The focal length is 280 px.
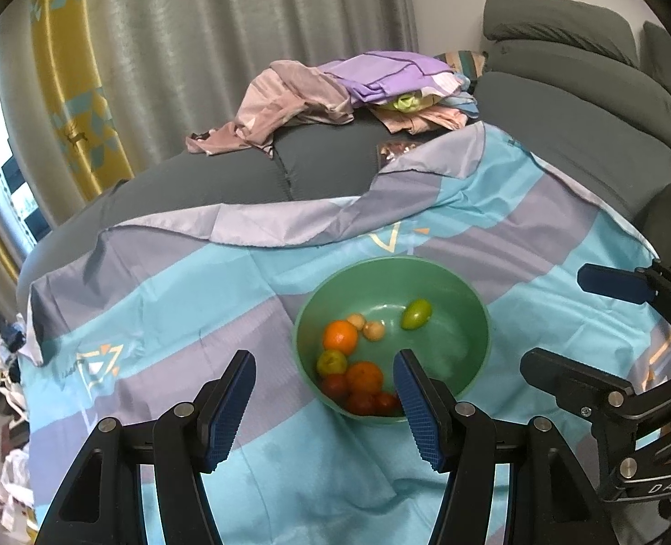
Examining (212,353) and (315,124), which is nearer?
(212,353)

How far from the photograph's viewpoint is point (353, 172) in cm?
60.8

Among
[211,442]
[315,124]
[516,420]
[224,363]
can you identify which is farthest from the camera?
[315,124]

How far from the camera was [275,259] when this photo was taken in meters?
0.498

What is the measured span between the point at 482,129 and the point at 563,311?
0.436 meters

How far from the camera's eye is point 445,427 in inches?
2.66

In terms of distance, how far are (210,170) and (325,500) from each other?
587 mm

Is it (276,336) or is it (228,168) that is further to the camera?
(228,168)

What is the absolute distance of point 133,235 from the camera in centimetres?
44.8

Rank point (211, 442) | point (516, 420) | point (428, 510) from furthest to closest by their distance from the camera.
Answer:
point (516, 420) → point (428, 510) → point (211, 442)

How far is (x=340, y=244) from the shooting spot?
0.486 m

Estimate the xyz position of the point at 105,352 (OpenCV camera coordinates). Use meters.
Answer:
(-0.429, 0.145, 0.380)

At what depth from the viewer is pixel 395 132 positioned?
0.619 m

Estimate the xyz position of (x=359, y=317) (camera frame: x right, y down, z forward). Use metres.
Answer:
(0.031, 0.056, 0.352)

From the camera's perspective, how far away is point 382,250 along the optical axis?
471 mm

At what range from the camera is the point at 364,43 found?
0.938 meters

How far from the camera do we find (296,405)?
0.894ft

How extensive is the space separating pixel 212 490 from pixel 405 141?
71.1 centimetres

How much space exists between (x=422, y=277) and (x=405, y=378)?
25.2cm

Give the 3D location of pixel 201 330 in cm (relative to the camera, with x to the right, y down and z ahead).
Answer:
(-19.6, 8.4, 37.1)

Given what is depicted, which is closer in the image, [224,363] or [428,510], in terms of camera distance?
[428,510]

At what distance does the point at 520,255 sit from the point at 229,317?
0.497m

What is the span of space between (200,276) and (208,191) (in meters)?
0.172
